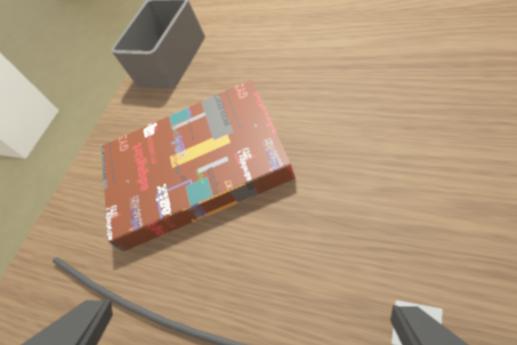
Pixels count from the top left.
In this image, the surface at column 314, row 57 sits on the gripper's right.
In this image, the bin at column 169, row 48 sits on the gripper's left.
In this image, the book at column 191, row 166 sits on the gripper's left.
